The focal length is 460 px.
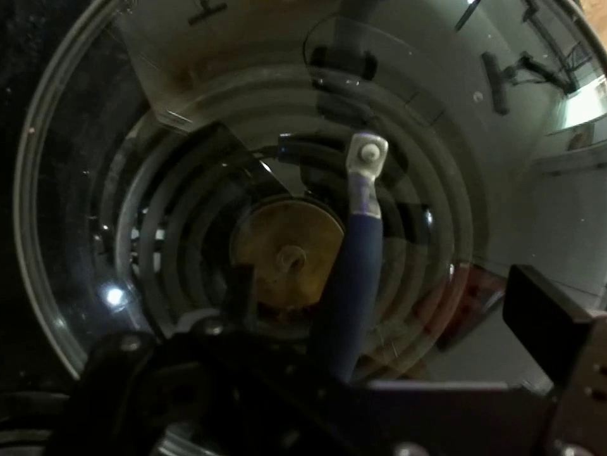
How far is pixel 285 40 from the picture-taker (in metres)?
0.21

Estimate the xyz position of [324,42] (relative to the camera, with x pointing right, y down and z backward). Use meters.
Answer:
(0.009, -0.085, -0.214)

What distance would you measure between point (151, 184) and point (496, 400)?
0.591 ft

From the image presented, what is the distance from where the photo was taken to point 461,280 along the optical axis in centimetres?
25.7

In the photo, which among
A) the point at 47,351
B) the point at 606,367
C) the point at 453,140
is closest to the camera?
the point at 606,367

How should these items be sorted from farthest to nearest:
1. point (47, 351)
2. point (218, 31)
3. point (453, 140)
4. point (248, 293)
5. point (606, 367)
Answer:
1. point (47, 351)
2. point (453, 140)
3. point (218, 31)
4. point (248, 293)
5. point (606, 367)

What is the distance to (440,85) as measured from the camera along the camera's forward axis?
224 mm

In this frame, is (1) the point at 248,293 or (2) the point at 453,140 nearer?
(1) the point at 248,293

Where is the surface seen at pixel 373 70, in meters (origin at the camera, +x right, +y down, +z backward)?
(0.033, -0.074, -0.219)

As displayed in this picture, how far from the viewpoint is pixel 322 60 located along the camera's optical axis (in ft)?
0.71

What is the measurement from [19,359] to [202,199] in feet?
0.48

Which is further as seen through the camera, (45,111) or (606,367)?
(45,111)

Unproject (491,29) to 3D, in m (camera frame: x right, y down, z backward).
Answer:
(0.085, -0.090, -0.213)

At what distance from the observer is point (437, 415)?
89mm

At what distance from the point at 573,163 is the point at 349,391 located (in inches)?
8.11

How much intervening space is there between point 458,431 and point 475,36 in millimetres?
188

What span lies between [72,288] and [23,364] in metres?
0.06

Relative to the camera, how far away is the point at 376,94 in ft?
0.72

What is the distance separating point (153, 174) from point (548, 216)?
0.671ft

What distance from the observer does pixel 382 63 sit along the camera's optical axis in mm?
219

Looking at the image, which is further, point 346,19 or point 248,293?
point 346,19

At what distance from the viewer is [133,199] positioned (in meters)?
0.23

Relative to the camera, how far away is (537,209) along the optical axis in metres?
0.25
